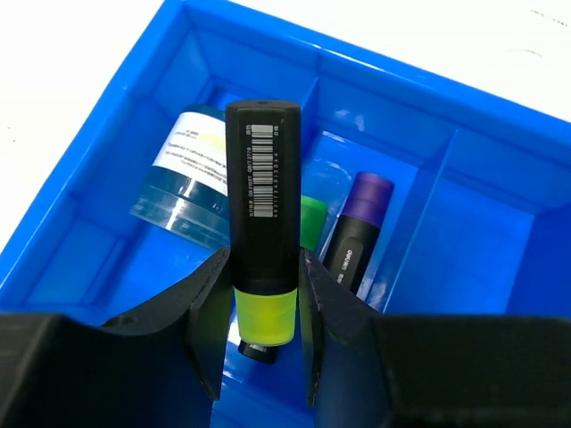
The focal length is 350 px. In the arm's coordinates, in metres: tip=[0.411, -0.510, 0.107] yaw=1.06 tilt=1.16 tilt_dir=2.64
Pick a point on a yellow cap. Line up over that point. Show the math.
Yellow cap: pixel (266, 316)
Where the gripper would land: (266, 256)
Gap right in the image ≈ 0.001 m
Gap up in the image ≈ -0.025 m
Image right, in the arm's axes = (cos(yaw), sin(yaw)) = (cos(1.06), sin(1.06)) = (0.489, 0.872)
Image up, in the arm's axes = (-sin(yaw), cos(yaw)) = (-0.872, 0.489)
Move = gap right × image right + gap up × image up = 0.001 × (0.489, 0.872) + (-0.025) × (-0.872, 0.489) = (0.022, -0.011) m
New position = tip + move = (0.411, -0.510) + (0.022, -0.011) = (0.433, -0.521) m
Length of the move = √(0.022² + (-0.011)²) = 0.025 m
Lined up before the move (within 0.02 m)? 0.025 ≥ 0.02, so no
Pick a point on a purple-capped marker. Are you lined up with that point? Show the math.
Purple-capped marker: pixel (358, 229)
Where the gripper would land: (266, 256)
Gap right in the image ≈ 0.052 m
Gap up in the image ≈ 0.027 m
Image right, in the arm's axes = (cos(yaw), sin(yaw)) = (cos(1.06), sin(1.06)) = (0.489, 0.872)
Image up, in the arm's axes = (-sin(yaw), cos(yaw)) = (-0.872, 0.489)
Move = gap right × image right + gap up × image up = 0.052 × (0.489, 0.872) + 0.027 × (-0.872, 0.489) = (0.002, 0.059) m
New position = tip + move = (0.411, -0.510) + (0.002, 0.059) = (0.413, -0.451) m
Length of the move = √(0.002² + 0.059²) = 0.059 m
Lined up (within 0.02 m)? 0.059 ≥ 0.02, so no
